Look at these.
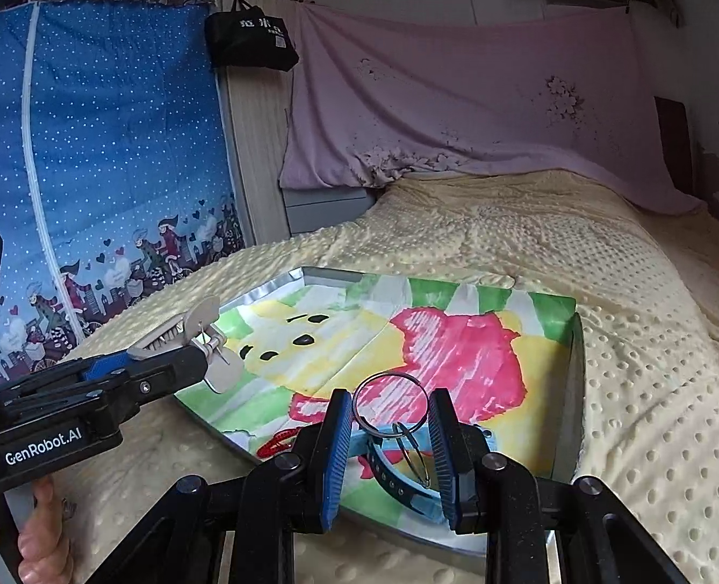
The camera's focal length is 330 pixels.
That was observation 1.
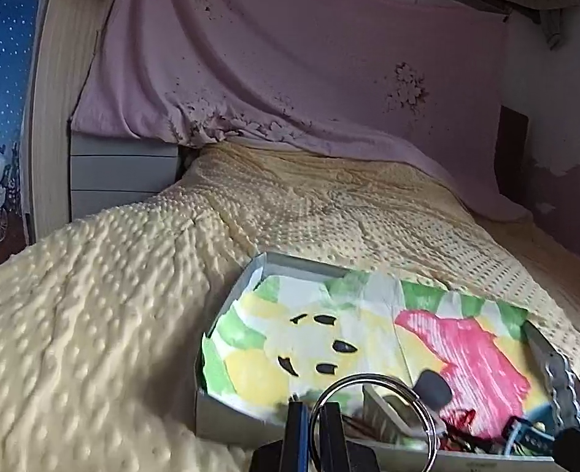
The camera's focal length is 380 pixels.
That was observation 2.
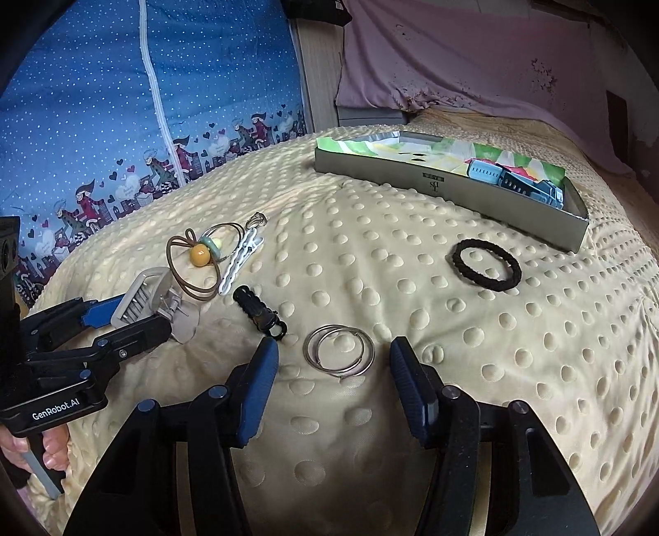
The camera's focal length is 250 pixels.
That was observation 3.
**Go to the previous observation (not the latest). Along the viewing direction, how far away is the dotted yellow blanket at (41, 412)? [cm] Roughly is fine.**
18 centimeters

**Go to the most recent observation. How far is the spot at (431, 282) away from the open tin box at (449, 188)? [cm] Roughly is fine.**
13 centimeters

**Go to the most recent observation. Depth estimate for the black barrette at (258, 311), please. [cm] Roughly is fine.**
15 centimeters

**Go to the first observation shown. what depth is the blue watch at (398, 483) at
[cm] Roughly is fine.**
13 centimeters

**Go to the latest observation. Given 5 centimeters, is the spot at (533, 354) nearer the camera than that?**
no

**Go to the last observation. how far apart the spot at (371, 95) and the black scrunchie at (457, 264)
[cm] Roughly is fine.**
142 centimeters

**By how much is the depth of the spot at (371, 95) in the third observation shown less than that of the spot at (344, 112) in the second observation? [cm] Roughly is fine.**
34 centimeters

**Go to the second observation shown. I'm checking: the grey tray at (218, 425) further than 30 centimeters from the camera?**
no

